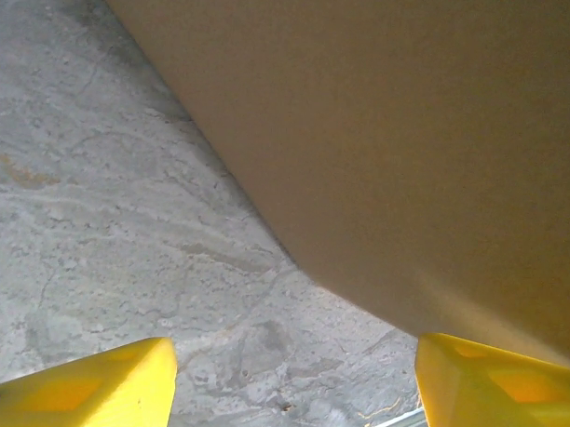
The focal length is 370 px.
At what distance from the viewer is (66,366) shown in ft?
0.24

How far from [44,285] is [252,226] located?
0.308 ft

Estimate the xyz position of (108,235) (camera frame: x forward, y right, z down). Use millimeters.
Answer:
(159, -77, 10)

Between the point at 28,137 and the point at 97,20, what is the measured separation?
0.06 meters

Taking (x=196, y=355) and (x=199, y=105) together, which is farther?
(x=196, y=355)

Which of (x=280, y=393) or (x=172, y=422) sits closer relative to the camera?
(x=172, y=422)

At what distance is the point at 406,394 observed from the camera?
24.3 centimetres

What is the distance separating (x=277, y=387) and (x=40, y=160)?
0.16 m

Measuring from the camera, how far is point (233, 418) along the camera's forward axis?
7.48 inches

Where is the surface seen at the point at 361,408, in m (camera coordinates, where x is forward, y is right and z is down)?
(0.227, 0.049, 0.124)

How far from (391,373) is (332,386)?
0.05 meters

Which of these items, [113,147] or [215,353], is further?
[215,353]

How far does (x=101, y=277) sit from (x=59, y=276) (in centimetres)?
1.6

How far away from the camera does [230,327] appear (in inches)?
7.32

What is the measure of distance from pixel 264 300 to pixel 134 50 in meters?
0.13

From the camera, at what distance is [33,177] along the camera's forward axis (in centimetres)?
14.6

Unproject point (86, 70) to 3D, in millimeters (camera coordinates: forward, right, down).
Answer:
(151, -82, -59)

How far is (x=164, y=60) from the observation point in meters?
0.15

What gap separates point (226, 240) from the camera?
0.18m

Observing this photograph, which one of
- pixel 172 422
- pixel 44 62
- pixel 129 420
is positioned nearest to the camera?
pixel 129 420

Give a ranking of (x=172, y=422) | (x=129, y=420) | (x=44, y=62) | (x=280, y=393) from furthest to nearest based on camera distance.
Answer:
(x=280, y=393), (x=172, y=422), (x=44, y=62), (x=129, y=420)

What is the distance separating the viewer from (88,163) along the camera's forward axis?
0.504ft

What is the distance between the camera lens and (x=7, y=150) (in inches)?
5.58
